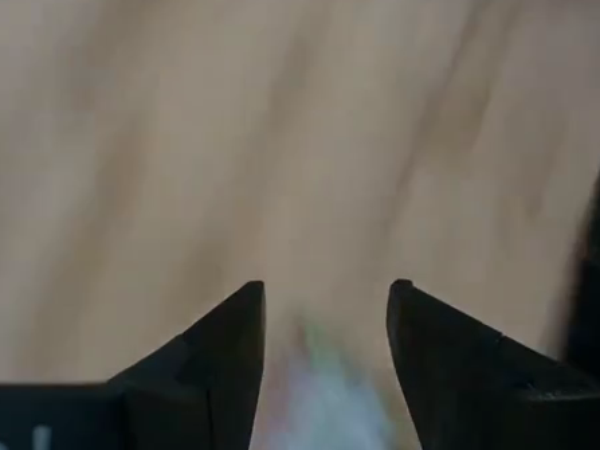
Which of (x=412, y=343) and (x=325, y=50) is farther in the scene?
(x=325, y=50)

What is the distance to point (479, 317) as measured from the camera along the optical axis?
1.279 feet

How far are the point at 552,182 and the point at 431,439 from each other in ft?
1.367

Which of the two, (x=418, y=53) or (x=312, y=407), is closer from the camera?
(x=312, y=407)

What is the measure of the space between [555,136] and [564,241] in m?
0.103

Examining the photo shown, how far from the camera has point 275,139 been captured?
33.9 cm

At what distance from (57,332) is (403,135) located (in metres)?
0.305

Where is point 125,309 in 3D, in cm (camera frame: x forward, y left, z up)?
(29.8, 12.1, -5.9)

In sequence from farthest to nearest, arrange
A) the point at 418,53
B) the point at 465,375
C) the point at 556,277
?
the point at 556,277, the point at 418,53, the point at 465,375

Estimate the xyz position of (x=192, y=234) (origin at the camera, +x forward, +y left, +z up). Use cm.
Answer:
(31.5, 7.8, -0.7)

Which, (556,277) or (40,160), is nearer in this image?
(40,160)

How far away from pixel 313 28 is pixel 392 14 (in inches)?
3.06

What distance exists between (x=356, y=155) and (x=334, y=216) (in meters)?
0.055

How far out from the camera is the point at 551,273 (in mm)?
417

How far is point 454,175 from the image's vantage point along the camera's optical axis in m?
0.390

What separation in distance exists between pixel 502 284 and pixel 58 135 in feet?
1.258

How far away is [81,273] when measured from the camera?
291 millimetres

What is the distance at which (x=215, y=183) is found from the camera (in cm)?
32.3

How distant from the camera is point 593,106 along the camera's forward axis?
1.471 ft

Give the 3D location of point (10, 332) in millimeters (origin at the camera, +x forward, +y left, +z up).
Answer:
(276, 188, -70)

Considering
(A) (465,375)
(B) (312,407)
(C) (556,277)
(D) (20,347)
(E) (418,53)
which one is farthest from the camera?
(C) (556,277)

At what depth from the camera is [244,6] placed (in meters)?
0.338

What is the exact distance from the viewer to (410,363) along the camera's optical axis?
8.9 cm
